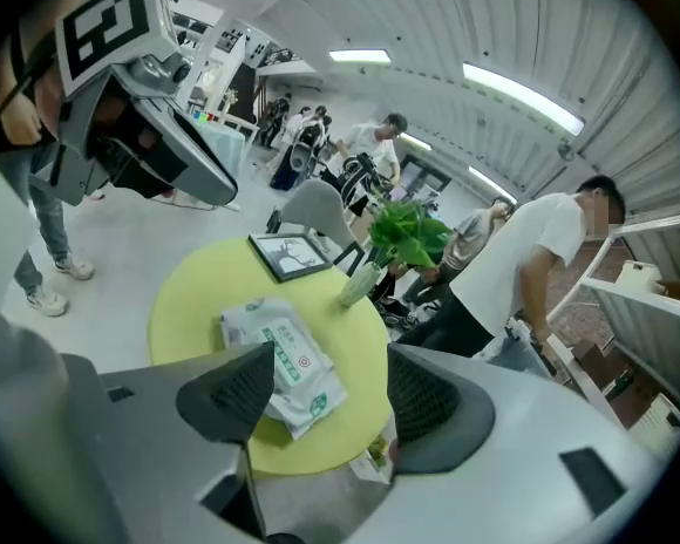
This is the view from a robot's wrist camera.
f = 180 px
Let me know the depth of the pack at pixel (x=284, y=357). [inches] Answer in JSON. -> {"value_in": 8.6}
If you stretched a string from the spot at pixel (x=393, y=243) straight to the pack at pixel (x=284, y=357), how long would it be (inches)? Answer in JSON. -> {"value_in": 10.2}
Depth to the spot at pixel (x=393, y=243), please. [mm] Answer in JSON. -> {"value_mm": 316}
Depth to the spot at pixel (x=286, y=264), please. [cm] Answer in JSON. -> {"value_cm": 43.1}
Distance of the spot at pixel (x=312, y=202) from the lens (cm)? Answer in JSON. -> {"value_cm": 98.7}
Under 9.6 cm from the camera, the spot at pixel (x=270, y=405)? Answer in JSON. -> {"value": false}
